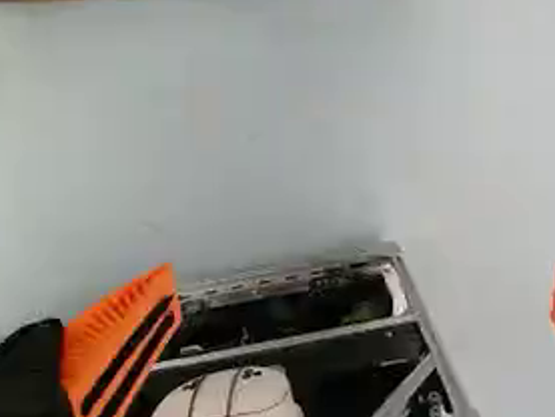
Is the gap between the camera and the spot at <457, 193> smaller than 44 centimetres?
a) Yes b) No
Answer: b
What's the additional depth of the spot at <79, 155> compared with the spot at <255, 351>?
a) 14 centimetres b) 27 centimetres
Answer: b
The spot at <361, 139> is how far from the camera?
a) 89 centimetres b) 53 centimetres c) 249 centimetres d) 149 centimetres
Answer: a
